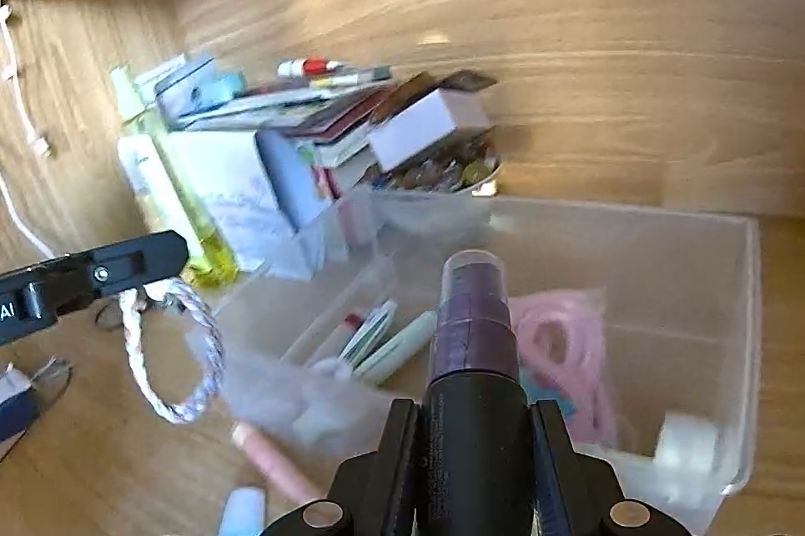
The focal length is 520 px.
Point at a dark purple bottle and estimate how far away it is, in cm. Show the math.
Position in the image: (475, 372)
Endpoints: (423, 414), (530, 415)
Span in pixels = √((530 − 423)² + (415 − 414)²) = 107 px
True span ≈ 2.3 cm
Depth = focal length × true span / span in pixels = 520 × 2.3 / 107 = 11.2 cm
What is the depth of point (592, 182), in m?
0.41
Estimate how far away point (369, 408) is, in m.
0.19
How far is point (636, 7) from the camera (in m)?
0.32
